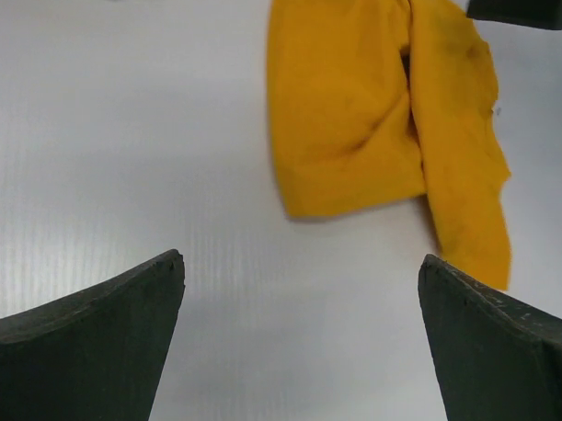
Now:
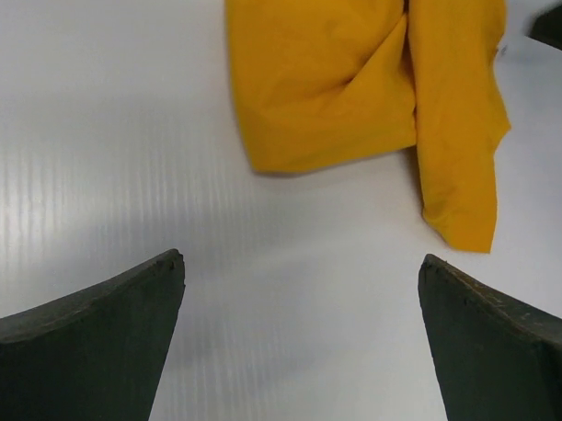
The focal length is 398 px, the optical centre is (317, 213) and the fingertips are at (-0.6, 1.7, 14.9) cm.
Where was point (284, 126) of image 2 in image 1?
[313, 180]
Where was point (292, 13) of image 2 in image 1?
[317, 94]
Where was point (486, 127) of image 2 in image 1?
[486, 176]
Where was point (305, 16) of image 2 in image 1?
[328, 95]
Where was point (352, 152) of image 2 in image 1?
[370, 199]
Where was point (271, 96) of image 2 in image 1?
[303, 157]
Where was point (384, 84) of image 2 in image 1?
[393, 143]
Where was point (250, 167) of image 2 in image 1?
[285, 214]
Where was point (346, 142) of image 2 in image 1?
[364, 190]
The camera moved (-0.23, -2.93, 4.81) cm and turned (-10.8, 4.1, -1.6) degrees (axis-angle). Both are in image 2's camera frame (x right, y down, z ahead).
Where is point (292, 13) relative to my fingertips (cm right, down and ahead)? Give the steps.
Match in image 1: (317, 94)
Lens distortion: small
Without the rotation = (317, 94) rotated by (10.8, -4.1, 1.6) degrees = (292, 5)
Parallax in y = 5 - 13 = -8 px, too small to triangulate
Depth ~ 25.3 cm
Right of the camera = (x - centre x) * depth / focal length = (292 - 317) * 25.3 / 398 = -1.6 cm
Down from the camera = (y - centre y) * depth / focal length = (13 - 213) * 25.3 / 398 = -12.7 cm
From the fingertips = (right, down, depth) - fingertips = (-1.6, -12.7, 25.3) - (-0.6, 1.7, 14.9) = (-1.0, -14.4, 10.4) cm
Would closing now pinch that exact spot? no
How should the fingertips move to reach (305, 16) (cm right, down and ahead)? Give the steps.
Match in image 1: (328, 95)
Lens distortion: small
Without the rotation = (328, 95) rotated by (10.8, -4.1, 1.6) degrees = (304, 7)
Parallax in y = 7 - 16 = -9 px, too small to triangulate
Depth ~ 25.4 cm
Right of the camera = (x - centre x) * depth / focal length = (305 - 317) * 25.4 / 398 = -0.8 cm
Down from the camera = (y - centre y) * depth / focal length = (16 - 213) * 25.4 / 398 = -12.6 cm
From the fingertips = (right, down, depth) - fingertips = (-0.8, -12.6, 25.4) - (-0.6, 1.7, 14.9) = (-0.2, -14.3, 10.5) cm
Would closing now pinch that exact spot? no
